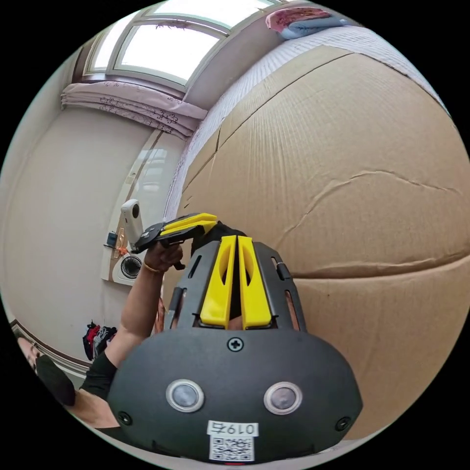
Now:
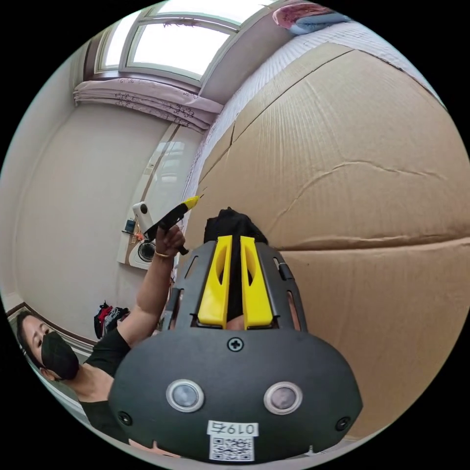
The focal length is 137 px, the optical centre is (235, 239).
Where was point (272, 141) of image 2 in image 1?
[268, 145]
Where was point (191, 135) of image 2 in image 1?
[174, 142]
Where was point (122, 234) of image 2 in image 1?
[104, 248]
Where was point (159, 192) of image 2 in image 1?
[141, 202]
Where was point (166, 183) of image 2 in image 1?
[148, 192]
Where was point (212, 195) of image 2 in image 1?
[197, 206]
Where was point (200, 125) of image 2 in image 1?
[184, 131]
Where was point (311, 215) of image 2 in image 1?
[329, 235]
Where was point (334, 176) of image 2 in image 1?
[353, 186]
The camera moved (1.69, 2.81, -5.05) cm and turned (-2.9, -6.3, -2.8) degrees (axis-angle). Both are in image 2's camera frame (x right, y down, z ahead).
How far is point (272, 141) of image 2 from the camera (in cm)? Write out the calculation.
In image 1: (268, 145)
Lens distortion: too large to triangulate
Estimated depth ≈ 29.7 cm
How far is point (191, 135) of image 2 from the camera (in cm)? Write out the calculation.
In image 1: (174, 142)
Lens distortion: too large to triangulate
Estimated depth ≈ 173.8 cm
